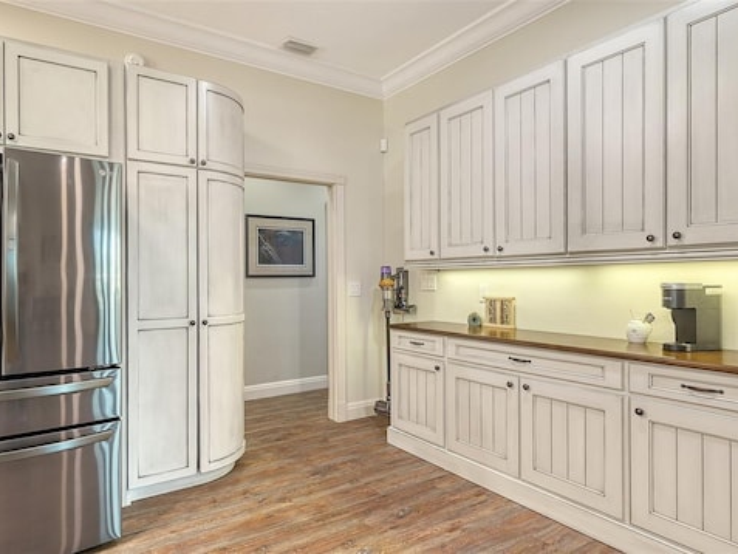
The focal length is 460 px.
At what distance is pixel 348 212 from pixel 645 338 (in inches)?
101

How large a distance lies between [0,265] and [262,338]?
3289 mm

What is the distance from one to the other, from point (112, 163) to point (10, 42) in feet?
2.74

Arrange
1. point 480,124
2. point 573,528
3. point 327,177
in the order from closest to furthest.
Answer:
point 573,528, point 480,124, point 327,177

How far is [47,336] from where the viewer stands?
2.00 meters

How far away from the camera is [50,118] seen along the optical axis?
2.34m

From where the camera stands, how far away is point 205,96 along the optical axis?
2835mm

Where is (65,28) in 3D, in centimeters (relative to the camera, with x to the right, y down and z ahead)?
(-201, -164, 291)

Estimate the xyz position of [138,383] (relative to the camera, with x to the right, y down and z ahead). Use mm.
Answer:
(-1342, 615, 2593)

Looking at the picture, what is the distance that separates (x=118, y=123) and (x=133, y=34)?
105 centimetres

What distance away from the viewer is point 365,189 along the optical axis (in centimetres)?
443

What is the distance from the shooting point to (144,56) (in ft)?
10.6

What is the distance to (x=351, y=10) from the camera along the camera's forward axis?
3.20m

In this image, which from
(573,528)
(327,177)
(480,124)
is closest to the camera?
(573,528)

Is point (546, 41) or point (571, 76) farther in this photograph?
point (546, 41)

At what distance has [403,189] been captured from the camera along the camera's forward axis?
14.2 ft

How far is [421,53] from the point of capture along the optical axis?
12.9 ft

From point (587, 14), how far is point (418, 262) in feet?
6.24

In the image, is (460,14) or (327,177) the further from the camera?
(327,177)

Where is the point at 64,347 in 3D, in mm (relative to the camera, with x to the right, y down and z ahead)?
(-1416, 327, 2044)

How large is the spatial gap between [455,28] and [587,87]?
1355mm

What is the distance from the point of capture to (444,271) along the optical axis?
12.9 ft

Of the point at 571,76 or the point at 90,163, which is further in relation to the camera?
the point at 571,76
